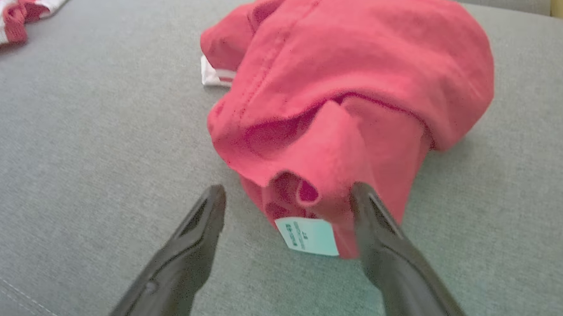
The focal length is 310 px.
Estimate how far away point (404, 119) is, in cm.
14.6
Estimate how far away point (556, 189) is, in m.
0.191
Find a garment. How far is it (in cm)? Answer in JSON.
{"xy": [360, 62], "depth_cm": 14.9}
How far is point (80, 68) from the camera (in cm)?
31.7
